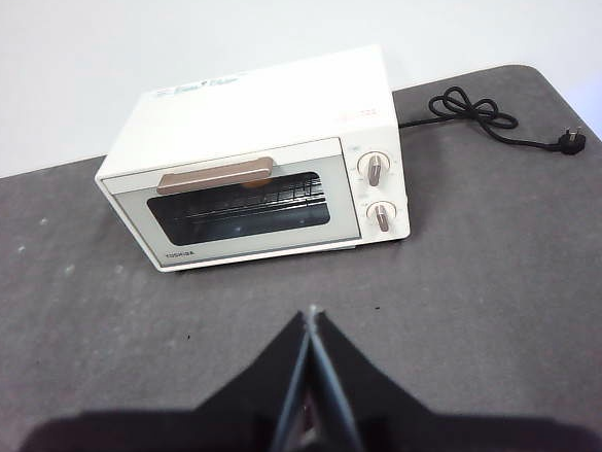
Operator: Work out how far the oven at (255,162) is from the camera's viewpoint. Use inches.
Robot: Around 20.5 in.
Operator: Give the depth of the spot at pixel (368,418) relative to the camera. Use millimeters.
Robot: 71 mm, roughly.
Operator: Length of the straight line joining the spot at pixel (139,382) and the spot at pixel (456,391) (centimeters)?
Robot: Just about 37.0 cm.
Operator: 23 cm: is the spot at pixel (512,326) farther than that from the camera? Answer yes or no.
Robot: yes
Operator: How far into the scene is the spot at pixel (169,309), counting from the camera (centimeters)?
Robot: Somewhere near 64.7 cm.
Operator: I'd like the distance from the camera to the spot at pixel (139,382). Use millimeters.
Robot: I'd estimate 571 mm.
